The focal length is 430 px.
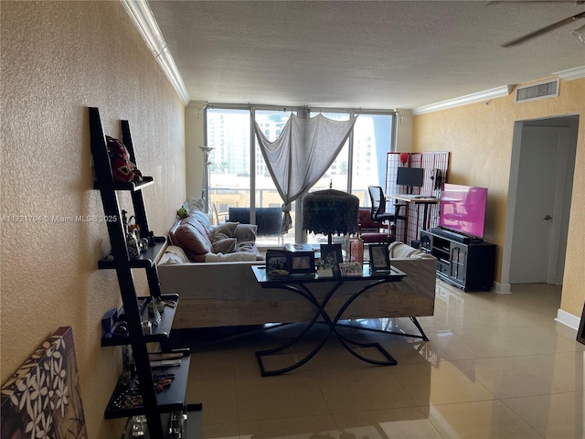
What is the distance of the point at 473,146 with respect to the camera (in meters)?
5.63

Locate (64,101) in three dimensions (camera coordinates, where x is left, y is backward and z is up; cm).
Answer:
(77, -144, 40)

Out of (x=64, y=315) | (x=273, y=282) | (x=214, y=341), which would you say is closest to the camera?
(x=64, y=315)

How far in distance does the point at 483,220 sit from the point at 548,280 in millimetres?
1400

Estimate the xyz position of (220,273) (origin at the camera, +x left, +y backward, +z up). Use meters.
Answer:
(0.56, -3.34, -0.42)

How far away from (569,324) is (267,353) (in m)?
2.96

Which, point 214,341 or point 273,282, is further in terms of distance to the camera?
point 214,341

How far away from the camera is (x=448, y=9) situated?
98.2 inches

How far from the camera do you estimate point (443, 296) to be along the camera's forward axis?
5.01 meters

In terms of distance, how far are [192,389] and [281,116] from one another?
4.99 metres

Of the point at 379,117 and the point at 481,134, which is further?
the point at 379,117

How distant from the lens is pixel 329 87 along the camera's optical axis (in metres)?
5.16

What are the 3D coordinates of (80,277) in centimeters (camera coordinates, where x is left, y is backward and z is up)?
(80, -161, -22)

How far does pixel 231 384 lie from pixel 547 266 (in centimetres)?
461

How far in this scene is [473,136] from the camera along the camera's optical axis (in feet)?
18.6

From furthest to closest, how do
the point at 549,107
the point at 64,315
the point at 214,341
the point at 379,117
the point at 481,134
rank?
1. the point at 379,117
2. the point at 481,134
3. the point at 549,107
4. the point at 214,341
5. the point at 64,315

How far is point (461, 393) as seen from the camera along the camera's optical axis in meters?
2.85

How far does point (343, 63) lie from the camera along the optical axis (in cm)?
390

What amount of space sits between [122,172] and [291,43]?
200 centimetres

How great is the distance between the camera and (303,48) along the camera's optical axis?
3414 millimetres

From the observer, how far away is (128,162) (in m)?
1.84

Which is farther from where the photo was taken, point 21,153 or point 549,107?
point 549,107

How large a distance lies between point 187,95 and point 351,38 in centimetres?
354
